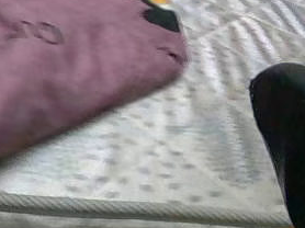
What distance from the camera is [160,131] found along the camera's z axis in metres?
0.410

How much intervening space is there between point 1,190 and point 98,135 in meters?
0.098

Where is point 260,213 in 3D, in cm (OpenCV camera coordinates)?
(7.7, 7.1, 36.0)

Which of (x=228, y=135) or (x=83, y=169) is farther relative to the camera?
(x=228, y=135)

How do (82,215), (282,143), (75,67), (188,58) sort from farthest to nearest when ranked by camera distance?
(188,58)
(75,67)
(82,215)
(282,143)

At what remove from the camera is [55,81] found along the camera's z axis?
355 mm

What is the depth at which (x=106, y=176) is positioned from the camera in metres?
0.357

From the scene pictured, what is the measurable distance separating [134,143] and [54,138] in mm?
68

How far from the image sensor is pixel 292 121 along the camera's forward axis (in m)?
0.092

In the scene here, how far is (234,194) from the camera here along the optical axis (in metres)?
0.371

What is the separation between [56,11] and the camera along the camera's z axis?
0.402 metres

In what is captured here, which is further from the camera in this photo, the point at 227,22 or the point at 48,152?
the point at 227,22

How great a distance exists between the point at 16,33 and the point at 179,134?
169mm

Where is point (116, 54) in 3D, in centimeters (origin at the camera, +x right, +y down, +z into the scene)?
(-3.4, -5.7, 42.4)

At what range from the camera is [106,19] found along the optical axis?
50.4 cm

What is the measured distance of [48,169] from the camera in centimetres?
34.7

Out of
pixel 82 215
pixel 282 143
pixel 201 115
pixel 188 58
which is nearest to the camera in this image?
pixel 282 143

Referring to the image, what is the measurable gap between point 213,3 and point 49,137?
0.367 metres

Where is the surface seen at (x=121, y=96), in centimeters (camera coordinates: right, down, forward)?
(-2.9, -1.6, 41.6)

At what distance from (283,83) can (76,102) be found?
0.967ft

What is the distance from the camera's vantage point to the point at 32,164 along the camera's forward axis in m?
0.347

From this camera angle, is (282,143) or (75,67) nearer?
(282,143)

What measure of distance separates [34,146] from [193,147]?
13.6 cm
